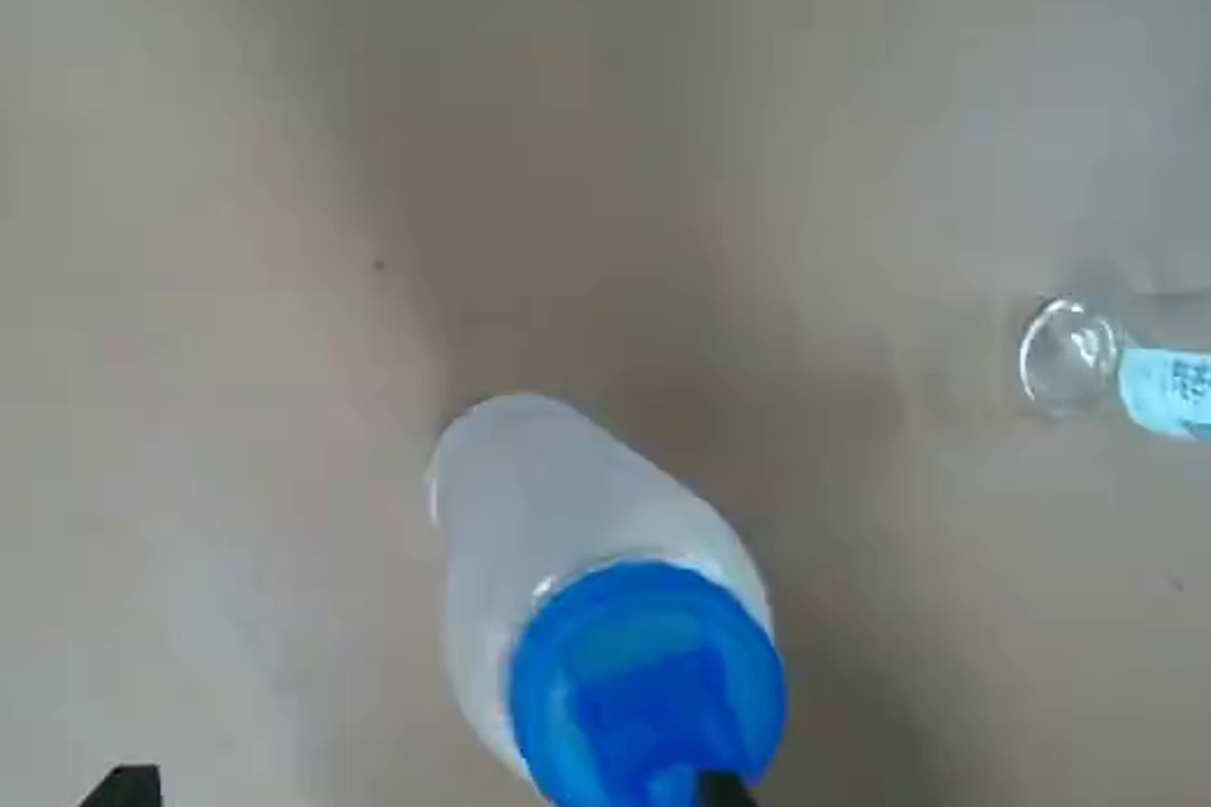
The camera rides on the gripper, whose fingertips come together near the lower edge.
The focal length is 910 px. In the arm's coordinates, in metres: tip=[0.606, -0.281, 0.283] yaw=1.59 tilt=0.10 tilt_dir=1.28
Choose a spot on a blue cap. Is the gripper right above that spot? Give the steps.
Blue cap: pixel (647, 694)
Where the gripper would land: (416, 505)
Error right in the image ~ 0.042 m
Error up in the image ~ 0.007 m, after correcting for the viewing angle (in raw pixels, the point is below the landing spot)
Image right, in the arm's axes = (cos(yaw), sin(yaw)) = (cos(1.59), sin(1.59)) = (-0.019, 1.000)
Image up, in the arm's axes = (-sin(yaw), cos(yaw)) = (-1.000, -0.019)
Move = error right * image right + error up * image up = 0.042 * (-0.019, 1.000) + 0.007 * (-1.000, -0.019) = (-0.008, 0.042) m
New position = tip + move = (0.606, -0.281) + (-0.008, 0.042) = (0.598, -0.239) m
Length of the move = sqrt((-0.008)**2 + 0.042**2) = 0.043 m
Lined up (within 0.02 m)? 0.043 >= 0.02, so no
